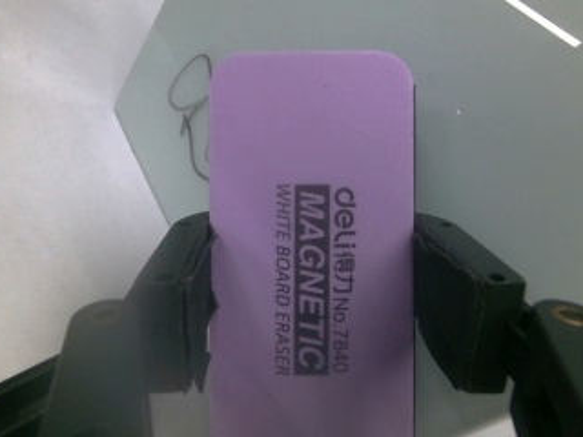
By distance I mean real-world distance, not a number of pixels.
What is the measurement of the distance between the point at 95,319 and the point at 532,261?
0.097m

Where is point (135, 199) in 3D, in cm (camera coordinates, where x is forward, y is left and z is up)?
(19.3, 7.8, 1.0)

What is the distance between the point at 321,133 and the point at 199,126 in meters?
0.105

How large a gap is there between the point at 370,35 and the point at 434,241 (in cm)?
7.6

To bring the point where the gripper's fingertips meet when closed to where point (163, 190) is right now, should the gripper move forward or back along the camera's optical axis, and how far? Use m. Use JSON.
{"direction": "forward", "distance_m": 0.080}

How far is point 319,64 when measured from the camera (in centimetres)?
8.5

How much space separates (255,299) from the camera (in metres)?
0.081

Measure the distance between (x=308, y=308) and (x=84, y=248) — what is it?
5.15 inches

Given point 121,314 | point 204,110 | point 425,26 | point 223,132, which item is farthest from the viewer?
point 204,110

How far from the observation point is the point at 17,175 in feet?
0.591

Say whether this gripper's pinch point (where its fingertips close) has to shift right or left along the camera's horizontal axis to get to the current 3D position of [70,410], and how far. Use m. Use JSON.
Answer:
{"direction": "left", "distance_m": 0.030}

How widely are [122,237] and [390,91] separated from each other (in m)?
0.142

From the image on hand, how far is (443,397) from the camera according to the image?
9.2 centimetres

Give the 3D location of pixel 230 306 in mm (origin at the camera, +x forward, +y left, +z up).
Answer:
(82, 13, -18)

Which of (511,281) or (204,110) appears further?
(204,110)

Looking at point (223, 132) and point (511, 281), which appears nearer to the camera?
point (511, 281)

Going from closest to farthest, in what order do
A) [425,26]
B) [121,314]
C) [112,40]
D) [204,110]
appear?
[121,314] < [425,26] < [204,110] < [112,40]

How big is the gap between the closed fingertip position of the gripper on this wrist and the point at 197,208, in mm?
79

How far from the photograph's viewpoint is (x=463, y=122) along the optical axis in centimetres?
10.7

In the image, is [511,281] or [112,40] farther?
[112,40]

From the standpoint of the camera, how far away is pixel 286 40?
144 mm

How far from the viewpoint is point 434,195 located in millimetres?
112

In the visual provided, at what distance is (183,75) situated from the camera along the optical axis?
0.182m

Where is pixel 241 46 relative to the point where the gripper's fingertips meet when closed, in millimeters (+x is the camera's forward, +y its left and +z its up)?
(45, 24, 76)

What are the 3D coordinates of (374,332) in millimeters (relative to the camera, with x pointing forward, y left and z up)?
(81, -17, -23)

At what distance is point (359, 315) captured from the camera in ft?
0.264

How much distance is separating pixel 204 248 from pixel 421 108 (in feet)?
0.245
